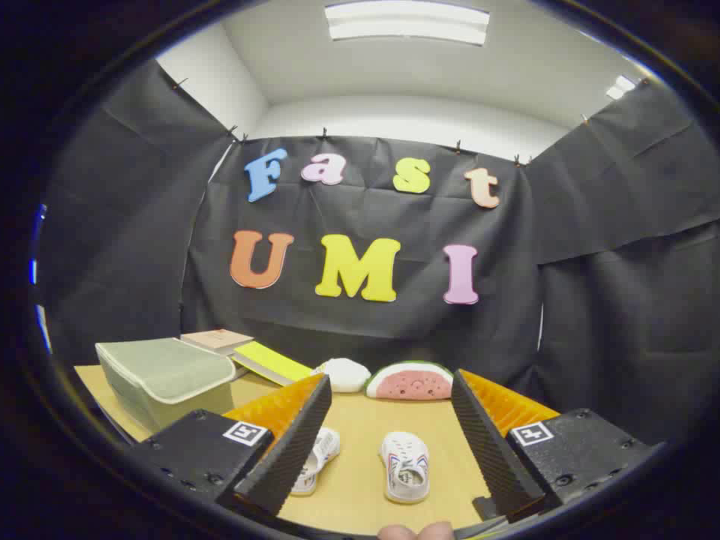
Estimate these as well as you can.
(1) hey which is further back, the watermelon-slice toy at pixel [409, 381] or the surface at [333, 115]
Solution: The surface at [333, 115]
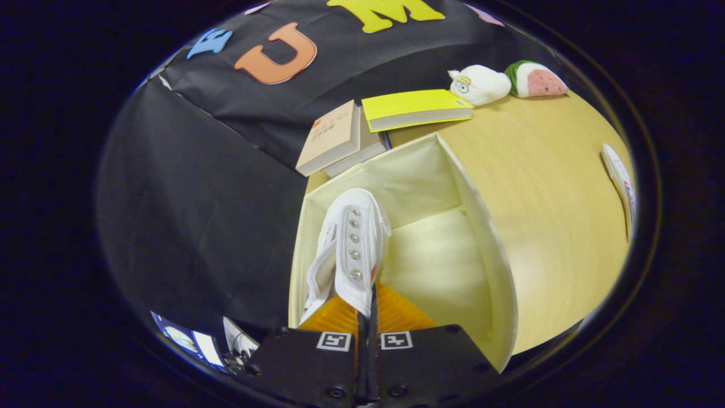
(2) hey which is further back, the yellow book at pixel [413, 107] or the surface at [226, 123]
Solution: The surface at [226, 123]
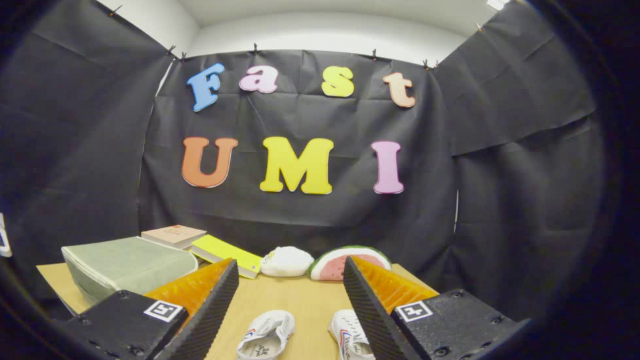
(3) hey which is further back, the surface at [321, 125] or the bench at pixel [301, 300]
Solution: The surface at [321, 125]
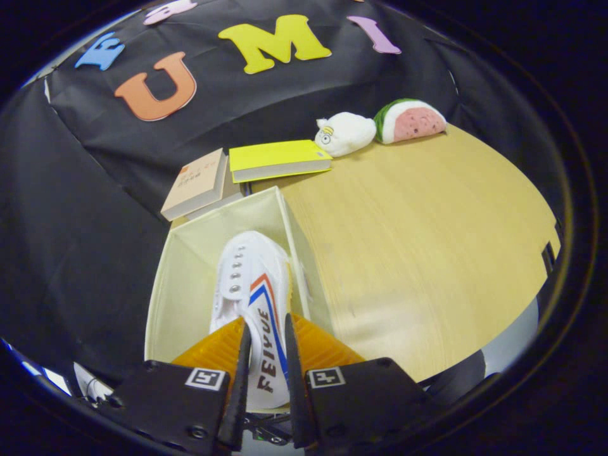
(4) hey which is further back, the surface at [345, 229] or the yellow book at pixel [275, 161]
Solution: The yellow book at pixel [275, 161]
